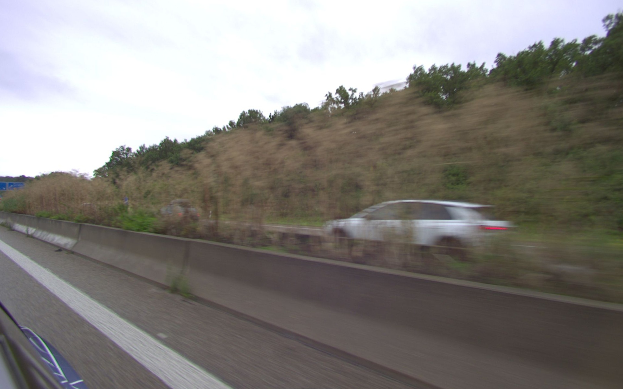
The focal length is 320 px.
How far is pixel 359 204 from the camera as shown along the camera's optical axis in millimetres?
4547

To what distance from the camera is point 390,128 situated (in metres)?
3.49

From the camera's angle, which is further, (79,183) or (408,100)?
(79,183)

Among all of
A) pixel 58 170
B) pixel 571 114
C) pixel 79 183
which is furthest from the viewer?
pixel 58 170

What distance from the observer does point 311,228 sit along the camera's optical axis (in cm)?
551

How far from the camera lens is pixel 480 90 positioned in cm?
329

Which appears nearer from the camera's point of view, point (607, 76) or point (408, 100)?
point (607, 76)

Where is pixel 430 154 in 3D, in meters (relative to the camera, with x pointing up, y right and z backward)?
(0.38, 1.23, -3.21)

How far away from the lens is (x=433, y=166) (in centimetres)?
334

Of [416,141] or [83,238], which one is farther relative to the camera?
[83,238]

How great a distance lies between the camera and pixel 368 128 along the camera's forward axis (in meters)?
3.80

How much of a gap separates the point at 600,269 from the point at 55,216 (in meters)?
15.9

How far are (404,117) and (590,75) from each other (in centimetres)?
162

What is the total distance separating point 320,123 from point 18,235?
1672cm

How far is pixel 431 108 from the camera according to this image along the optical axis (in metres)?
3.33

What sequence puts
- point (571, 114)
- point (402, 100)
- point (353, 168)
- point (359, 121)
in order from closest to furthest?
point (571, 114) → point (402, 100) → point (359, 121) → point (353, 168)

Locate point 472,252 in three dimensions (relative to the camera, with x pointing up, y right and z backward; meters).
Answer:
(-0.71, 2.05, -4.01)

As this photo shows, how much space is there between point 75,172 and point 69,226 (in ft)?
14.1

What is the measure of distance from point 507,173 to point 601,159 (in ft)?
2.57

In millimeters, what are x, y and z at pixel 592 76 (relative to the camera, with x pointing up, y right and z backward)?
(808, 2037, -2306)

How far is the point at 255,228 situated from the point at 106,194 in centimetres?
651

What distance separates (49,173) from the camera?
16.9 metres

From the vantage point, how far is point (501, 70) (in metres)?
2.68
